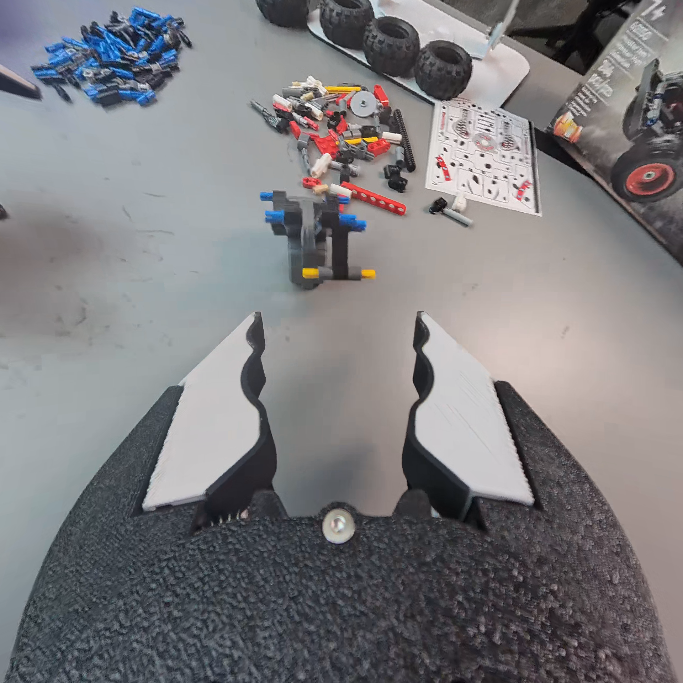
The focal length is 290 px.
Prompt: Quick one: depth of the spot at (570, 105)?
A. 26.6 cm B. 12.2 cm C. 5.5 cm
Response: A. 26.6 cm

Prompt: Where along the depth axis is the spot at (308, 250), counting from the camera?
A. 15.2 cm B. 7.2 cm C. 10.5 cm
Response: A. 15.2 cm

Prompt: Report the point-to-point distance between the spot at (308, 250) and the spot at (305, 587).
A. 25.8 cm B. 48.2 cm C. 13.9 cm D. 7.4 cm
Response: C. 13.9 cm

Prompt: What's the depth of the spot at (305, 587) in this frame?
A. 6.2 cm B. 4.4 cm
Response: B. 4.4 cm

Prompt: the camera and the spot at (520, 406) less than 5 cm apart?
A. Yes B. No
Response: B. No

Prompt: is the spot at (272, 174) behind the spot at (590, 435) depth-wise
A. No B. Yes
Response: B. Yes

